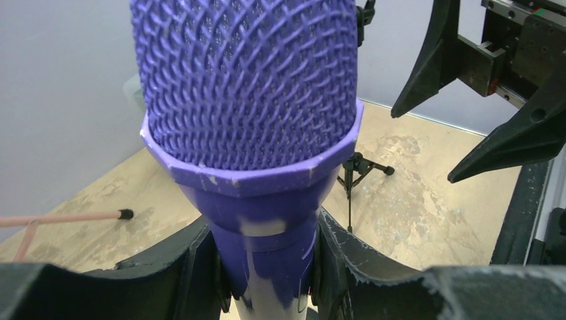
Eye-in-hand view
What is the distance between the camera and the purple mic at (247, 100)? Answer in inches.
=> Looks like 2.2 in.
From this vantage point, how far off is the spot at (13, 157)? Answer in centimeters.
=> About 51.1 cm.
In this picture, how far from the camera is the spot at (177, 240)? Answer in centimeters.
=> The spot at (177, 240) sits about 9.3 cm away.
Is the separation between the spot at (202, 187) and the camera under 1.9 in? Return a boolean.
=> false
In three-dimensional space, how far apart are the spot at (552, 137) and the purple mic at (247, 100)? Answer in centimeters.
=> Around 25.8 cm.
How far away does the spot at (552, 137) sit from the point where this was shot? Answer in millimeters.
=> Maybe 212 mm.
